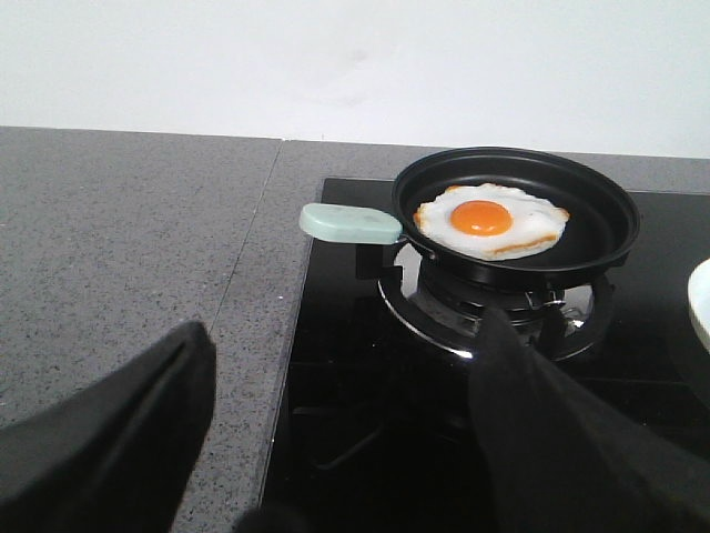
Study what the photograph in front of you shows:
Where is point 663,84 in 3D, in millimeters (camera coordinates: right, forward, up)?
(343, 611, 175)

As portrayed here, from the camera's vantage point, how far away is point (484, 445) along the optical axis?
111 mm

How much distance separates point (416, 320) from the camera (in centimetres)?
38.7

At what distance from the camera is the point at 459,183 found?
1.467 ft

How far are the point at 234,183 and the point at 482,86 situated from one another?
0.299 meters

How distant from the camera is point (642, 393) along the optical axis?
351 mm

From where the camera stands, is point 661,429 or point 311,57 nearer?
point 661,429

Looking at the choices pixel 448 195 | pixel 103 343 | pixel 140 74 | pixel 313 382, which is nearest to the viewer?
pixel 313 382

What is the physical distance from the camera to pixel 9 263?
44.7 cm

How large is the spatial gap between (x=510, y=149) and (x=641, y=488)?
410mm

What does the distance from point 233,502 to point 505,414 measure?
0.230m

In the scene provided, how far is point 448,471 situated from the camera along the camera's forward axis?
301mm

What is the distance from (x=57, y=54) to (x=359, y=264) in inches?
18.27

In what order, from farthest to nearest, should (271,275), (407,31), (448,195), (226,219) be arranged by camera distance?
(407,31) → (226,219) → (271,275) → (448,195)

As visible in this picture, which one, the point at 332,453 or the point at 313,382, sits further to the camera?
the point at 313,382

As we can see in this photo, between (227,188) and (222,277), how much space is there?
14.9 cm

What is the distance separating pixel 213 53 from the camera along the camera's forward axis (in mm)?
614

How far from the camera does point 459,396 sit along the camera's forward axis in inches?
13.56

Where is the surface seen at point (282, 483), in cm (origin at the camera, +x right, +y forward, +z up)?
(-4.0, 29.4, -13.0)

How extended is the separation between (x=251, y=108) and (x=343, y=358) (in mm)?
386

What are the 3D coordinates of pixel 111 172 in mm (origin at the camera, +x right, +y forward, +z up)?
(-260, 582, 74)

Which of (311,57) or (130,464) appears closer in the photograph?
(130,464)

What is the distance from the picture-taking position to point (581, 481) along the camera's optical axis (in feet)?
0.256
